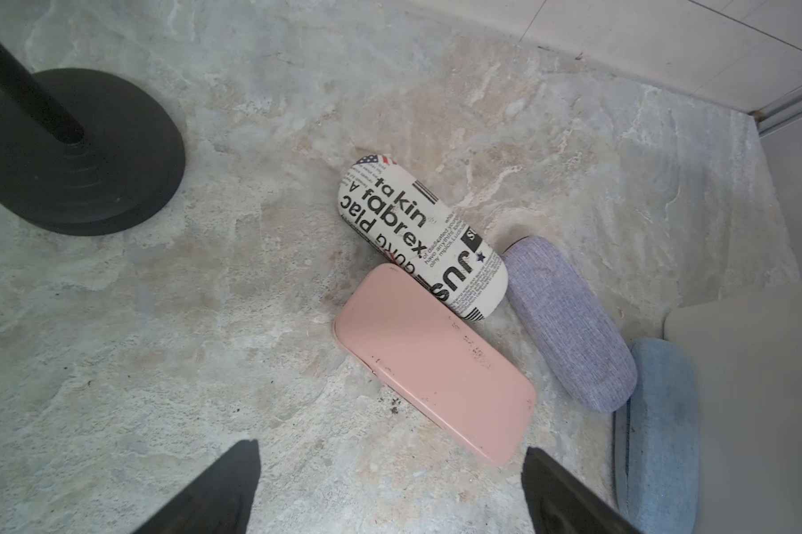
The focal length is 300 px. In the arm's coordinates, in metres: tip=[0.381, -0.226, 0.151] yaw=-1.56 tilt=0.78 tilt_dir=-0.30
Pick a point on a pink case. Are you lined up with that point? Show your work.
Pink case: at (398, 329)
Going straight down, the gripper lands at: (341, 403)
Error right in the image ≈ 0.035 m
Error up in the image ≈ 0.049 m
Image right, in the arm's axes = (cos(yaw), sin(yaw)) = (cos(-1.56), sin(-1.56)) = (0.011, -1.000)
Image up, in the arm's axes = (-sin(yaw), cos(yaw)) = (1.000, 0.011)
Move = error right * image right + error up * image up = 0.035 * (0.011, -1.000) + 0.049 * (1.000, 0.011) = (0.049, -0.034) m
Goal = tip + move = (0.381, -0.226) + (0.049, -0.034) = (0.430, -0.260) m
Length of the move = sqrt(0.049^2 + (-0.034)^2) = 0.060 m
Lined up (within 0.02 m)? 0.060 >= 0.02, so no
